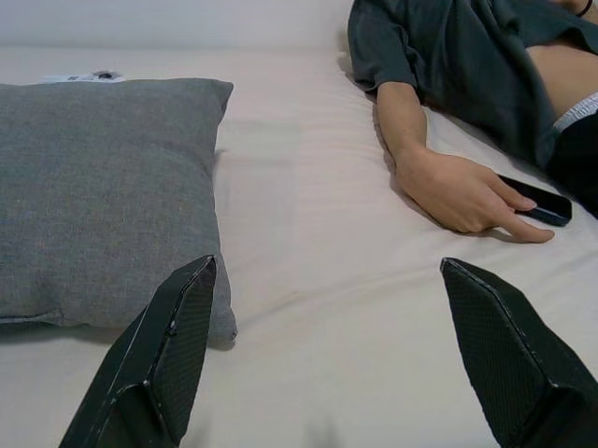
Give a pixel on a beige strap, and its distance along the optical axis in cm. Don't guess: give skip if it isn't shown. skip
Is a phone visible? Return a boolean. true
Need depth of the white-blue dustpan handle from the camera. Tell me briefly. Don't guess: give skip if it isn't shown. skip
